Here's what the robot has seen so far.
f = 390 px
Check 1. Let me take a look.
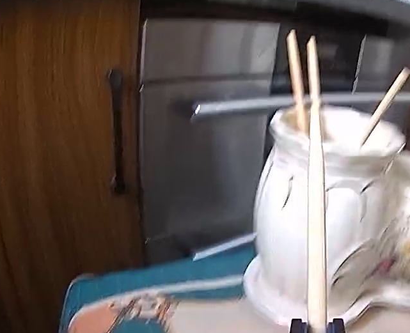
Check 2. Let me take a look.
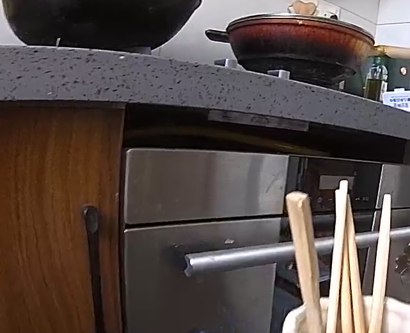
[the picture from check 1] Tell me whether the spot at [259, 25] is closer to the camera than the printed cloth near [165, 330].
No.
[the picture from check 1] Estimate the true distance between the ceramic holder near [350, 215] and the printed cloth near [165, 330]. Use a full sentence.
As the crow flies, the ceramic holder near [350, 215] to the printed cloth near [165, 330] is 16 centimeters.
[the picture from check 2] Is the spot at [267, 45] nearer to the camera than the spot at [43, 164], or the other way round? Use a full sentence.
For the spot at [43, 164] versus the spot at [267, 45], closer to the camera is the spot at [43, 164].
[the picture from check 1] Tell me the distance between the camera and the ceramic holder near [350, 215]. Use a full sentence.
Measured from the camera, the ceramic holder near [350, 215] is 22 centimeters away.
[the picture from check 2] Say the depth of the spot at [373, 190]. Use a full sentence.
The camera sees the spot at [373, 190] at a depth of 56 centimeters.
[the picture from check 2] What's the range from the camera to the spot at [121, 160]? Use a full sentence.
The scene depth at the spot at [121, 160] is 37 centimeters.
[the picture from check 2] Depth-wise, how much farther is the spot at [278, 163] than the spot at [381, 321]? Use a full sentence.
Depth-wise, the spot at [278, 163] exceeds the spot at [381, 321] by 30 centimeters.
